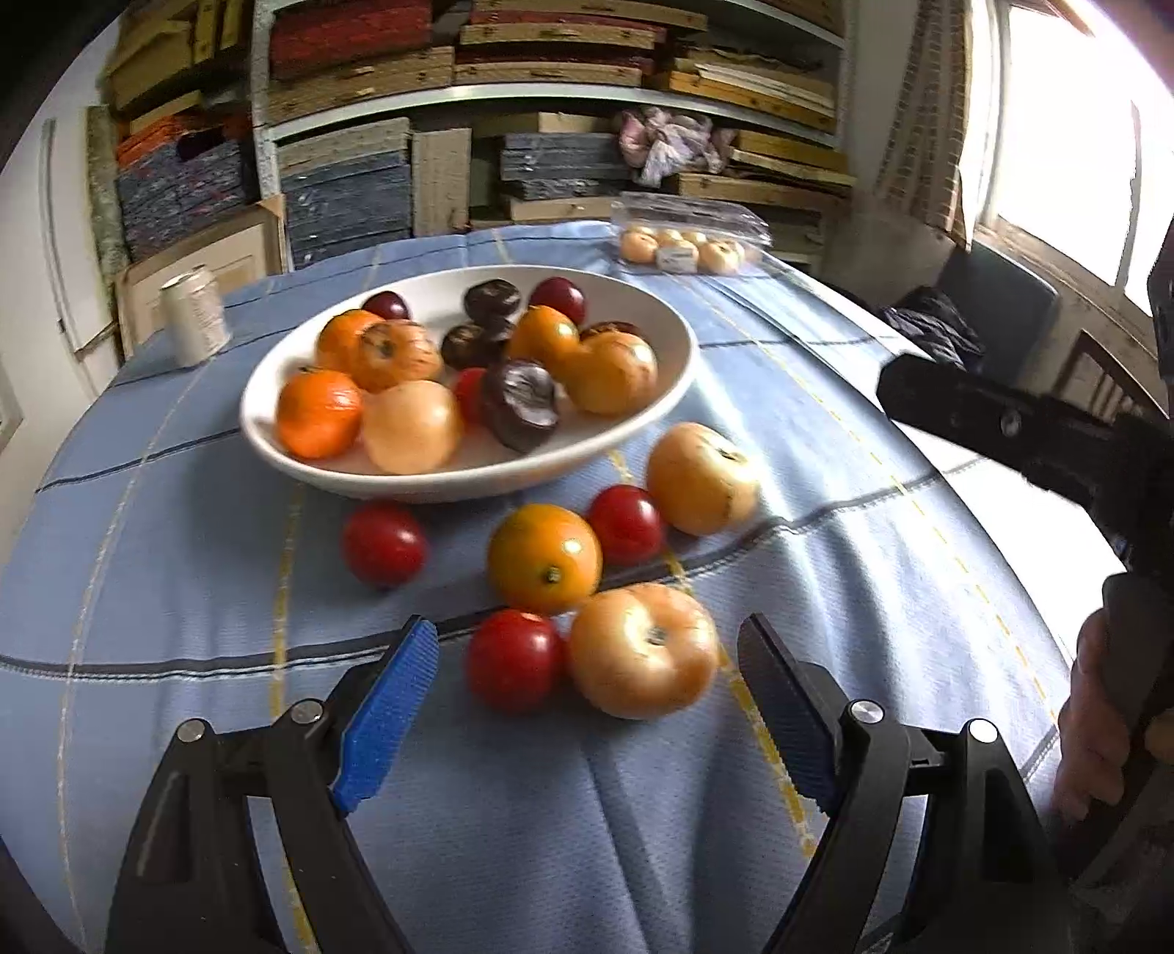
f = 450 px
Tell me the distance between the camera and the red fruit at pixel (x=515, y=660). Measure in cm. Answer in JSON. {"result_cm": 11.6}
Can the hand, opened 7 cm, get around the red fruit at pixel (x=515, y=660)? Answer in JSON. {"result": true}
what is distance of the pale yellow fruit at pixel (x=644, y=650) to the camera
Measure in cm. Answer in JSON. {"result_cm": 11.7}
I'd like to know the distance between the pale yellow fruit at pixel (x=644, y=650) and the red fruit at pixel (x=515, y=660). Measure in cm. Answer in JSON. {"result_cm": 3.5}
